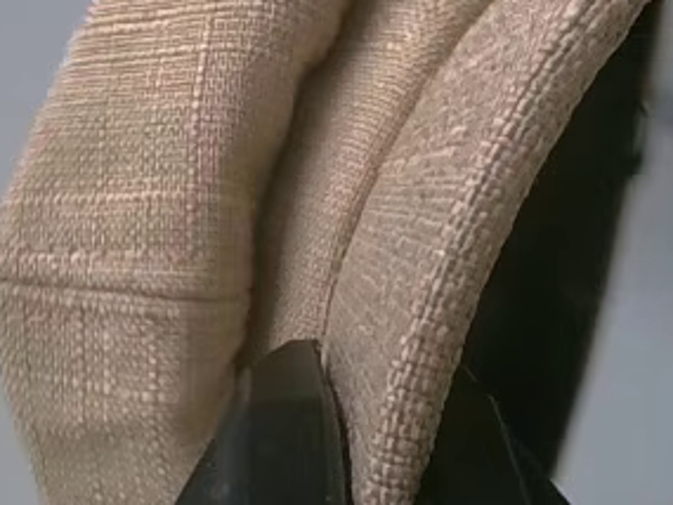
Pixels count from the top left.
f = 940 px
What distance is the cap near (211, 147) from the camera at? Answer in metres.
0.108 m.
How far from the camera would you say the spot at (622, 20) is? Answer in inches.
2.9 in.
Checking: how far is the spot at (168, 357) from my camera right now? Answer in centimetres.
10.6 cm.
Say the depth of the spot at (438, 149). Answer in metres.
0.081 m.
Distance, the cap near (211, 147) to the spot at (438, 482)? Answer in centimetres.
5.3 cm.
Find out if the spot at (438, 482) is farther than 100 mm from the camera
No.
